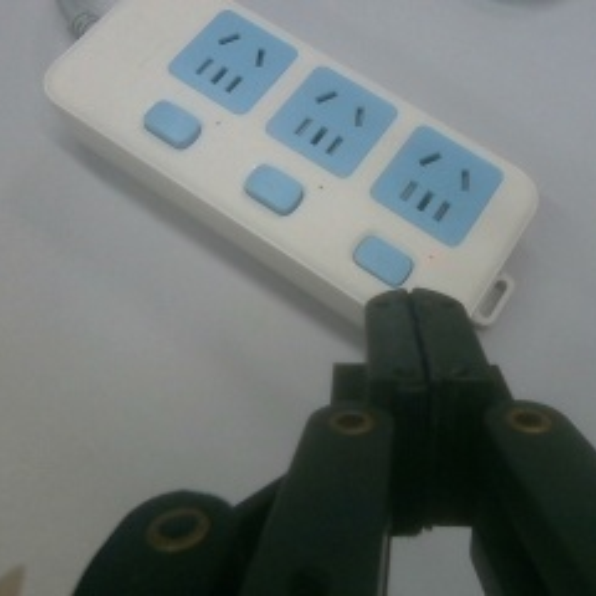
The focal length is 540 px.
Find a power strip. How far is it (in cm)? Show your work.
Position in the image: (356, 194)
Edge pixels: (85, 34), (509, 289)
Apparent size = sqrt((509 - 85)**2 + (289 - 34)**2) = 495 px
True size ~ 17.6 cm
Depth = focal length * true size / apparent size = 540 * 17.6 / 495 = 19.2 cm
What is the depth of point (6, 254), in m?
0.194
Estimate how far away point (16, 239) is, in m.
0.196
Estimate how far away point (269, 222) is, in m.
0.171
